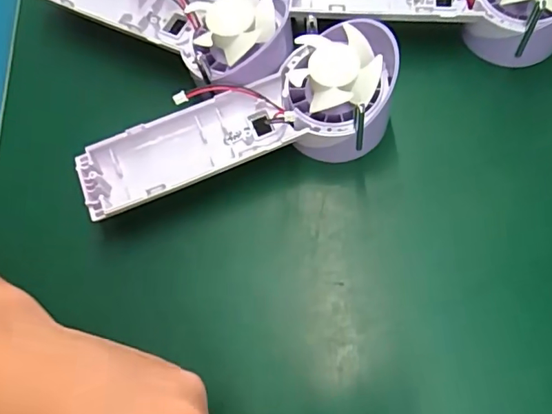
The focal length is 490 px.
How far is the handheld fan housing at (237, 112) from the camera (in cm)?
26.8
